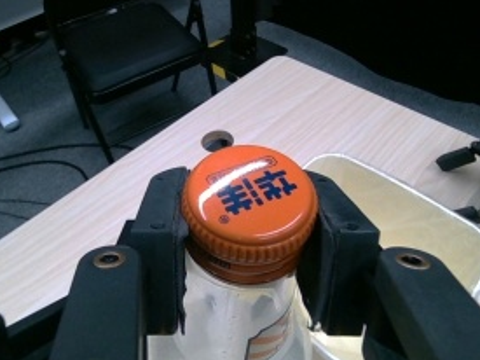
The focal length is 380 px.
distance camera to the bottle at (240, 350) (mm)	97
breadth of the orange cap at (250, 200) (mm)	29
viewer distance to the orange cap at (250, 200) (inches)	3
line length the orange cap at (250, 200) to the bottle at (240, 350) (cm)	4
